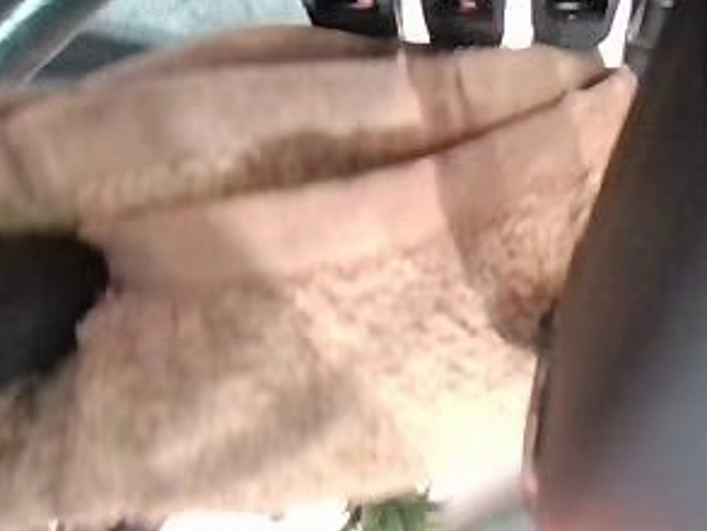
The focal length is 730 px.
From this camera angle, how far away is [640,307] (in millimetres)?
77

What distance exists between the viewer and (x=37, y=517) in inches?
5.48

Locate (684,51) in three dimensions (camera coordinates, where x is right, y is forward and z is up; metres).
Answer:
(0.031, 0.064, 0.020)

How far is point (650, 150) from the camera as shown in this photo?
0.071 meters

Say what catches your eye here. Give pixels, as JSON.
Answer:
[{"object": "cloth", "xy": [254, 269]}]

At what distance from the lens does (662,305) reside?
73mm

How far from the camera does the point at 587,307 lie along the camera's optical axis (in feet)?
0.293

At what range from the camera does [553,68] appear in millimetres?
108

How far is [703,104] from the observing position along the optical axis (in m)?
0.061

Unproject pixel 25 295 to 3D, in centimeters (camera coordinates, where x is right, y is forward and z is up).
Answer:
(-4.7, 12.5, -0.4)

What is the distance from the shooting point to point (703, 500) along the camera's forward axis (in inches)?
3.46
